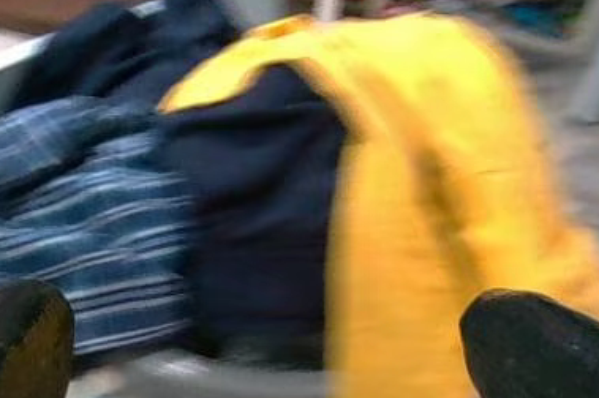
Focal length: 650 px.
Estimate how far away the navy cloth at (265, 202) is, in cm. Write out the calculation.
True span ≈ 12.3 cm
Endpoints: (243, 94), (293, 338)
Span in pixels = √((293 - 243)² + (338 - 94)²) = 249 px
Depth = focal length × true span / span in pixels = 650 × 12.3 / 249 = 32.1 cm
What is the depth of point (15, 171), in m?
0.31
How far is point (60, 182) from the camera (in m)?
0.32
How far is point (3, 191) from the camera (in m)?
0.31
